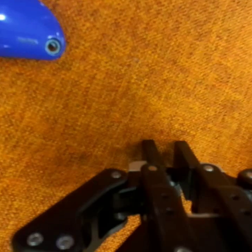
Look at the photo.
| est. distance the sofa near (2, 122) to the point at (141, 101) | 78 mm |
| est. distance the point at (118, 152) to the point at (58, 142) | 36 mm |
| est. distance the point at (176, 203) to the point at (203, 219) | 12 mm |
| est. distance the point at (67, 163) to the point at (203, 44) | 114 mm |
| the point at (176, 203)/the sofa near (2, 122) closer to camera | the point at (176, 203) |
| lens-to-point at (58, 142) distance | 138 mm |
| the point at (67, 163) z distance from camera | 142 mm |
